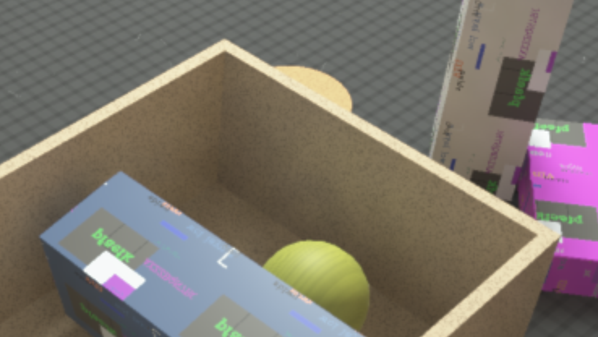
(1) Does the point at column 363, row 159 fall at a range of less than 1000 millimeters from the camera? Write 1 for yes and 0 for no.
Solution: 1
(2) How much distance separates the camera from the point at column 162, row 214, in millimetres? Number only.
Solution: 649
(3) Can you tell me which is farther away, the point at column 584, row 10 or the point at column 161, row 86?
Solution: point at column 584, row 10
